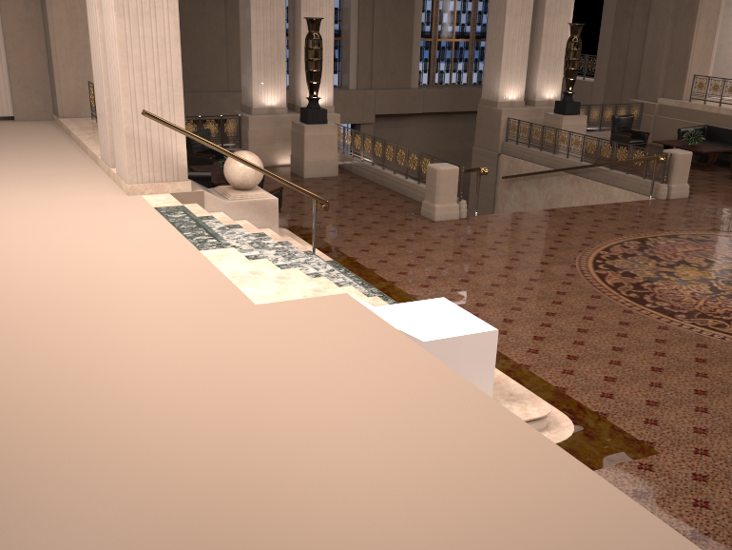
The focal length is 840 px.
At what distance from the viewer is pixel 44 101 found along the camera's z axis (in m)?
15.1

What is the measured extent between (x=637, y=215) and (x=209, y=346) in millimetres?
10060

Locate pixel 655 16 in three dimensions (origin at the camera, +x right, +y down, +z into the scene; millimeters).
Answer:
(7085, -6273, 21169)

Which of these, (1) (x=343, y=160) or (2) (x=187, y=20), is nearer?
(1) (x=343, y=160)

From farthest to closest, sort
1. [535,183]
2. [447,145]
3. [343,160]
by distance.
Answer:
[447,145] → [535,183] → [343,160]

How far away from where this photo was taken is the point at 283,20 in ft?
54.6

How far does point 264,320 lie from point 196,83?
18.1m

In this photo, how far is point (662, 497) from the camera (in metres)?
5.71

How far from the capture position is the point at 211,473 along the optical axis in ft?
13.3

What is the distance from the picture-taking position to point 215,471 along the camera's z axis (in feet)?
13.3

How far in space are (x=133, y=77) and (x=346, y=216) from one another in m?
4.55

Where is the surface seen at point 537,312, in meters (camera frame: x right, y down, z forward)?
(1.90, 0.42, 9.26)

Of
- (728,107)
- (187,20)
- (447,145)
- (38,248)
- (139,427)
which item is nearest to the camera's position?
(139,427)

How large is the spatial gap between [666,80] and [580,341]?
14771 mm

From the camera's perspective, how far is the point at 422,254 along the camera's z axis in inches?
445

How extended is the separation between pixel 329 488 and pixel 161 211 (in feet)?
19.0

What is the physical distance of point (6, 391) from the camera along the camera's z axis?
15.9 ft

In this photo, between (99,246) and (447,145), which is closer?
(99,246)

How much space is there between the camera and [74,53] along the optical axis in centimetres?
1449

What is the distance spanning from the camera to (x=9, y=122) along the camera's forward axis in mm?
14910

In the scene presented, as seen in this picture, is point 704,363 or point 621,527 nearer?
point 621,527

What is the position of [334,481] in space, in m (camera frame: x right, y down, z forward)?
(-0.16, 1.00, 4.00)

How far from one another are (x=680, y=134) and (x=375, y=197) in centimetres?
862
